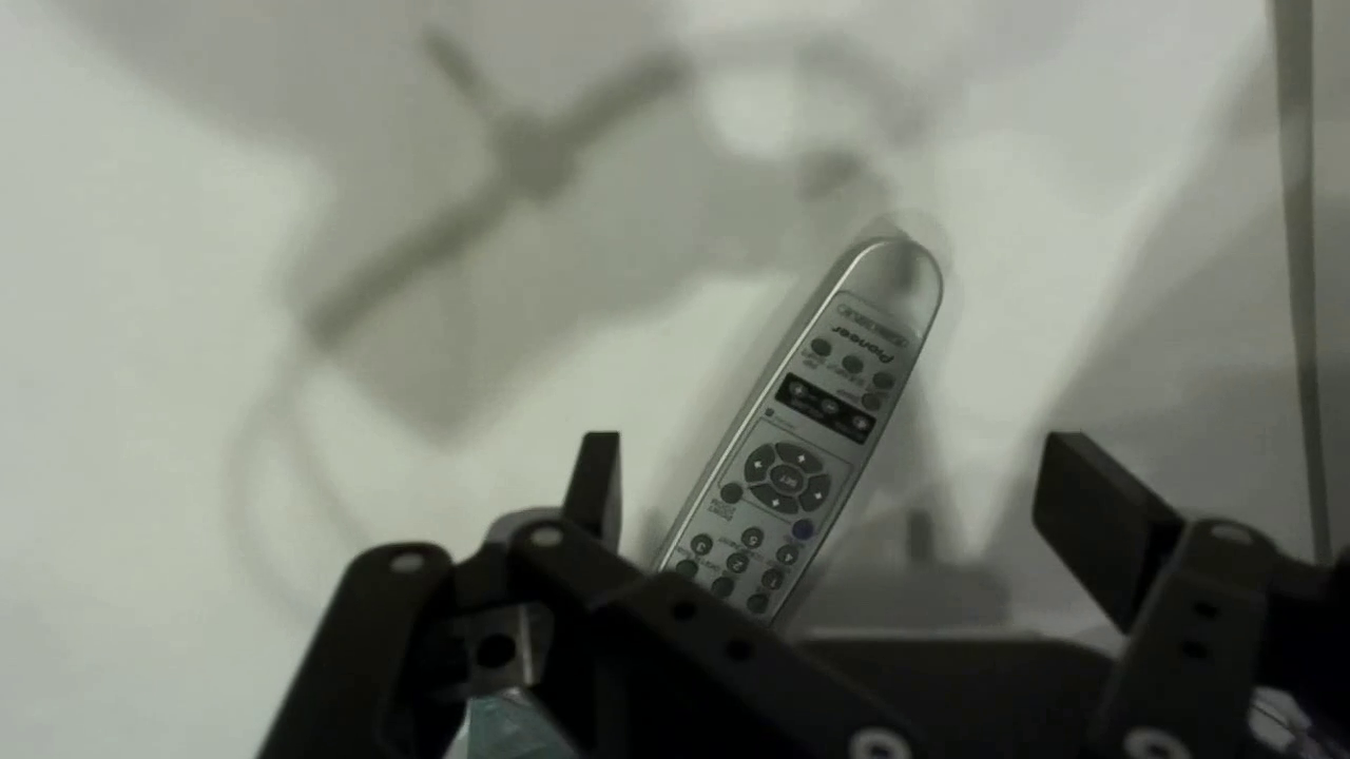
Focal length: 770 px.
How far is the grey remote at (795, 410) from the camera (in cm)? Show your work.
Real size ≈ 4.6 cm
Endpoints: (753, 387), (874, 454)
Size in the image = √((874 - 753)² + (454 - 387)²) = 138 px
Distance from the camera = focal length × real size / size in the image = 770 × 4.6 / 138 = 25.7 cm
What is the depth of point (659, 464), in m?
0.27
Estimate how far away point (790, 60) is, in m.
0.25
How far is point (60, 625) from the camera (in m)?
0.27
